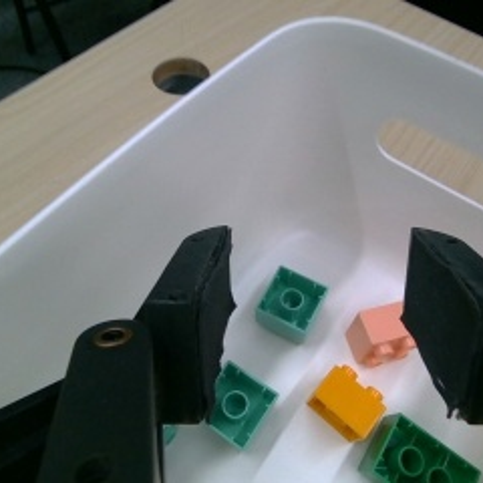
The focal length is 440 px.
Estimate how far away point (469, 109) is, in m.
0.185
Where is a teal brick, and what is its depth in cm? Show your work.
Location: (288, 306)
Opposite edges: (275, 333), (304, 276)
Size in the image = sqrt((304 - 275)^2 + (333 - 276)^2) = 64 px
Actual size ≈ 3.6 cm
Distance = focal length * actual size / size in the image = 440 * 3.6 / 64 = 24.8 cm
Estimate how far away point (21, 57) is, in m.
1.292
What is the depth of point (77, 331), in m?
0.163
